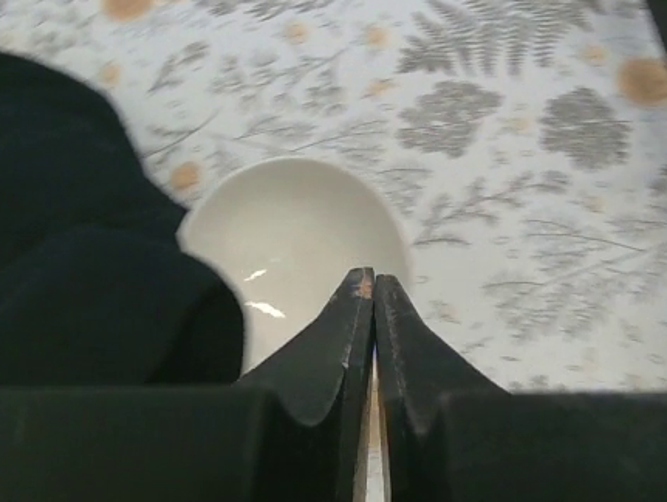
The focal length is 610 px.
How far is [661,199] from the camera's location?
36.7 centimetres

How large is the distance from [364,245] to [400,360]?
22.8cm

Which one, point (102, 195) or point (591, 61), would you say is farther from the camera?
point (591, 61)

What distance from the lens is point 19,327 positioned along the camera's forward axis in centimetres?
24.9

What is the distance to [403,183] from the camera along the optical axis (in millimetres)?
392

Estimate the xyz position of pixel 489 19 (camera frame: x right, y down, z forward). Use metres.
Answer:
(0.113, -0.167, 0.422)

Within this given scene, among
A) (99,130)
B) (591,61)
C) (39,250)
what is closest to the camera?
(39,250)

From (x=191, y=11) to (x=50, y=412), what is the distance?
0.472 m

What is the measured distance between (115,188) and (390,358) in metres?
0.269

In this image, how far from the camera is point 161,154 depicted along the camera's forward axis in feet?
1.381

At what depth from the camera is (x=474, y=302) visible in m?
0.362

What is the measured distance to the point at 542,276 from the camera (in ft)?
1.187

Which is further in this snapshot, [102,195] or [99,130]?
[99,130]

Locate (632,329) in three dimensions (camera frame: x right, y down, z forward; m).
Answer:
(0.175, 0.046, 0.346)

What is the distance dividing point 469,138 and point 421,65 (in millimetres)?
66

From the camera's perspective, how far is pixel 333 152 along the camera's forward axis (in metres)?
0.405

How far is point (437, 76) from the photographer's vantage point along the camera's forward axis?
1.356 ft

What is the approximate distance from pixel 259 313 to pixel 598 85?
271mm

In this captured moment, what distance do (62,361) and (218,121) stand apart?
0.746 feet

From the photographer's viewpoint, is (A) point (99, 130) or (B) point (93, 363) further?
(A) point (99, 130)

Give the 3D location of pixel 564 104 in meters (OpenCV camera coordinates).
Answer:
(0.156, -0.099, 0.395)

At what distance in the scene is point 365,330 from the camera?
10.6 cm

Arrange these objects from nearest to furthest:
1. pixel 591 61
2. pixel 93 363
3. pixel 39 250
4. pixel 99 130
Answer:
pixel 93 363 → pixel 39 250 → pixel 99 130 → pixel 591 61
